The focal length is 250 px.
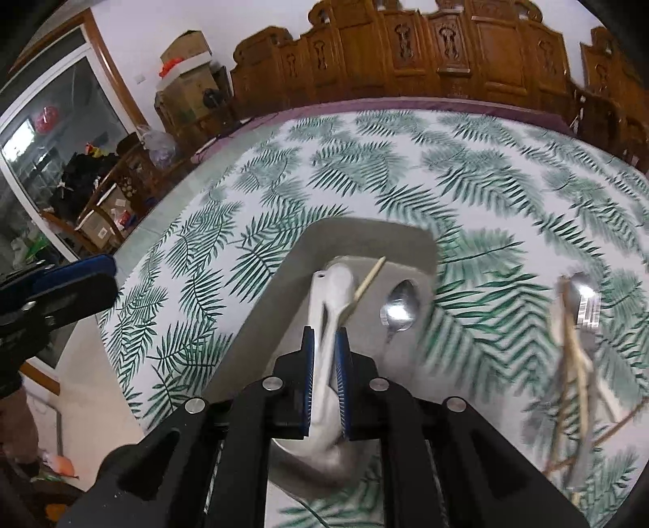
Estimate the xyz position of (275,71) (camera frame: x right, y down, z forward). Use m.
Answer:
(-0.307, -1.292, 1.190)

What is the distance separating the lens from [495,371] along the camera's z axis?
0.148 m

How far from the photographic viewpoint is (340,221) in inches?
8.93

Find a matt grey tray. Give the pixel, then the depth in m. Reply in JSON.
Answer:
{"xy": [365, 240], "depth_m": 0.231}

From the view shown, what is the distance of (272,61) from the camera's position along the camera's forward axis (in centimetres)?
114.6

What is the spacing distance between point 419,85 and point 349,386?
1.289 m

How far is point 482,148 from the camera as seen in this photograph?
0.324 metres

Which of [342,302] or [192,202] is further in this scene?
[192,202]

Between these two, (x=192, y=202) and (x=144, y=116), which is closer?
(x=192, y=202)

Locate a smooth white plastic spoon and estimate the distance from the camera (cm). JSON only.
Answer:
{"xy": [331, 309], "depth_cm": 20.4}

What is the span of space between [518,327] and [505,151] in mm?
331

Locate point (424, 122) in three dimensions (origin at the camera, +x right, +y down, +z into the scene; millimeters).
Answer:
(218, -326, 437)

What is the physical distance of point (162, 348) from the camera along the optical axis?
0.874 ft

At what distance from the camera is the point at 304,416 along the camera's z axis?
6.9 cm

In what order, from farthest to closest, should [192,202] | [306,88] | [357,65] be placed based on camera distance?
[306,88], [357,65], [192,202]

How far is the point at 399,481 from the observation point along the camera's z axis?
0.040 meters

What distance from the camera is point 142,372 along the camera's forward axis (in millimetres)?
251

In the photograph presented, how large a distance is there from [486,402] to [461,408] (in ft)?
0.392

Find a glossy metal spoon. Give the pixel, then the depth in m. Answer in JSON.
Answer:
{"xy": [400, 307], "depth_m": 0.187}

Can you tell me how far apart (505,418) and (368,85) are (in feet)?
4.538
